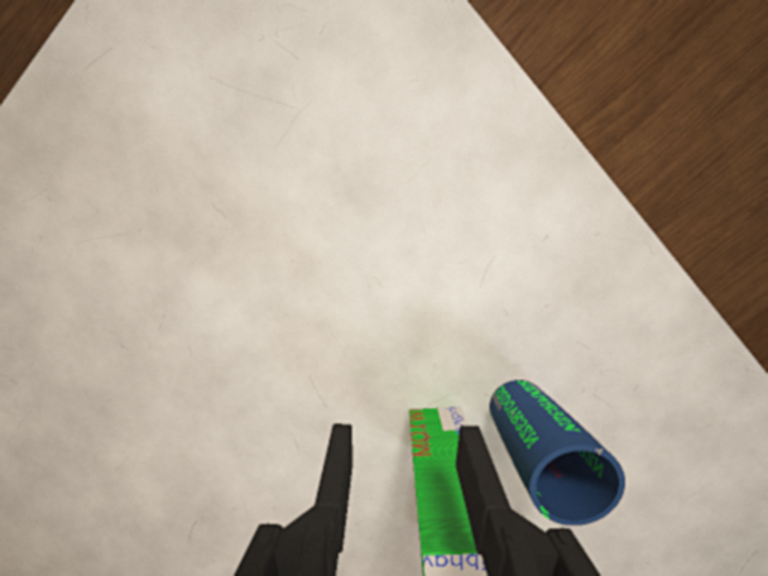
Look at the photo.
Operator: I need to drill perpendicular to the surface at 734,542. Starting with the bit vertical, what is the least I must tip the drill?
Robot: 0 degrees.
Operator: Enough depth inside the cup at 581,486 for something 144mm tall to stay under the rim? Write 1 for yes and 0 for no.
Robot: 0
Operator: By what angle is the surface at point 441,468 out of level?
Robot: 90 degrees.
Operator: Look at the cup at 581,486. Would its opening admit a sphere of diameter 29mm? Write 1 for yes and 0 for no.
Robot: 1
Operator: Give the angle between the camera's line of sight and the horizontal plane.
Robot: 80 degrees.
